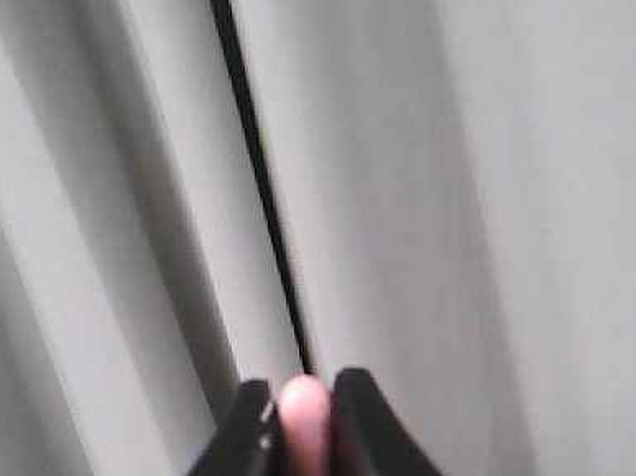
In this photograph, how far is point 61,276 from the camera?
443 millimetres

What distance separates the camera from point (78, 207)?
0.43 m

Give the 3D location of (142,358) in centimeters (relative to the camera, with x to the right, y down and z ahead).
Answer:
(-9.8, 6.7, 45.2)

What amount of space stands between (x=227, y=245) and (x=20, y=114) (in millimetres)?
127

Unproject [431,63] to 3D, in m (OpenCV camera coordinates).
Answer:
(0.063, -0.098, 0.451)

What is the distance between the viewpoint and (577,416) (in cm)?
50.8

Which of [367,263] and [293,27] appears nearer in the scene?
[293,27]

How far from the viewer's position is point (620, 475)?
509mm

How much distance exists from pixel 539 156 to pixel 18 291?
318 mm

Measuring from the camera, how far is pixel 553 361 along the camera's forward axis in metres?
0.50

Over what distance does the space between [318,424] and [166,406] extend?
38.2cm

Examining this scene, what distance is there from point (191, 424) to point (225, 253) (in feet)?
0.36

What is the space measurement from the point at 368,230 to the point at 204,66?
0.13 metres

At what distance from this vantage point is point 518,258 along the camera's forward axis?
1.600 ft

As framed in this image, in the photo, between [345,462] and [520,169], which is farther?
[520,169]

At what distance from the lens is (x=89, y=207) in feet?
1.41

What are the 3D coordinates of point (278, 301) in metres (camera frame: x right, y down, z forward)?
(-0.022, 0.036, 0.455)

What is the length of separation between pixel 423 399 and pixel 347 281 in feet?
0.30

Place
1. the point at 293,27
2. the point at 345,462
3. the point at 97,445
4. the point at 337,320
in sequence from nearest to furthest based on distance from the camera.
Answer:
the point at 345,462, the point at 293,27, the point at 337,320, the point at 97,445

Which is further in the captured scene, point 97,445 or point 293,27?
point 97,445

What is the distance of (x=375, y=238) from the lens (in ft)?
1.49

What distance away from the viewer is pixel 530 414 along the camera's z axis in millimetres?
519

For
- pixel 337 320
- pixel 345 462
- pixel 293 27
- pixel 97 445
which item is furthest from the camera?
pixel 97 445
